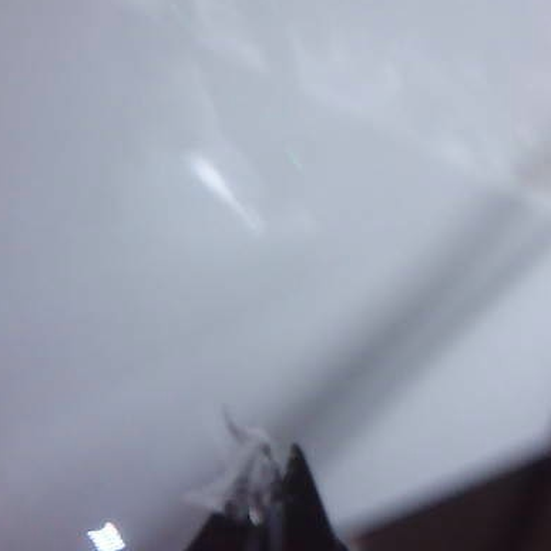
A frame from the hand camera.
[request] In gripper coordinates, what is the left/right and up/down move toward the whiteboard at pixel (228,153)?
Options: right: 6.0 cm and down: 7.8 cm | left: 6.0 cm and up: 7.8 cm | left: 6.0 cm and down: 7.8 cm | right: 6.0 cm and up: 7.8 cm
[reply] left: 6.0 cm and down: 7.8 cm
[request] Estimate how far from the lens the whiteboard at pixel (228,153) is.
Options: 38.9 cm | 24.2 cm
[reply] 38.9 cm
